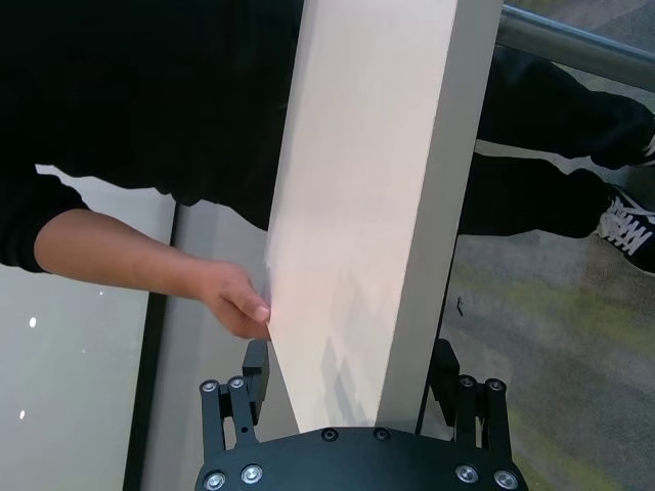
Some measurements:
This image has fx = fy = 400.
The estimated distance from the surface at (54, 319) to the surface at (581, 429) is 145.4 cm.
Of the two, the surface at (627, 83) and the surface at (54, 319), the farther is the surface at (54, 319).
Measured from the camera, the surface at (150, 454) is 133.4 cm away.
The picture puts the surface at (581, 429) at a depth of 90.3 cm.
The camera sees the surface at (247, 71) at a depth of 50.6 cm.
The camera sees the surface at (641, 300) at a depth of 81.9 cm.
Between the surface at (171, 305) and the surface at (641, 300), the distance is 124.2 cm.
